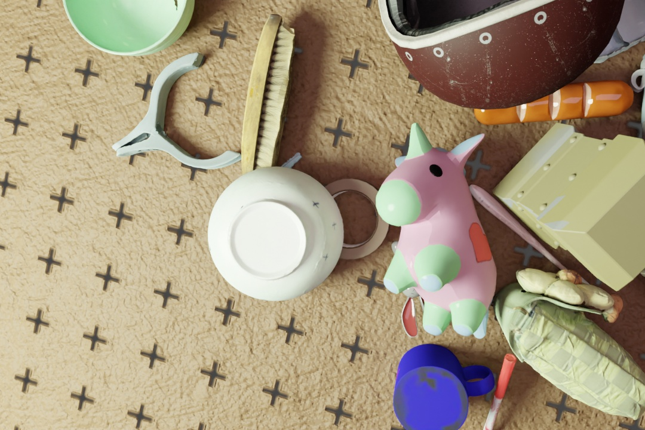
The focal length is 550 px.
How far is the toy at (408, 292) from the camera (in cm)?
64.0
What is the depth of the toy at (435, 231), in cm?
59.6
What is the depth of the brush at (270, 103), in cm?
63.7
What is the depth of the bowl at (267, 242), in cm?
59.6
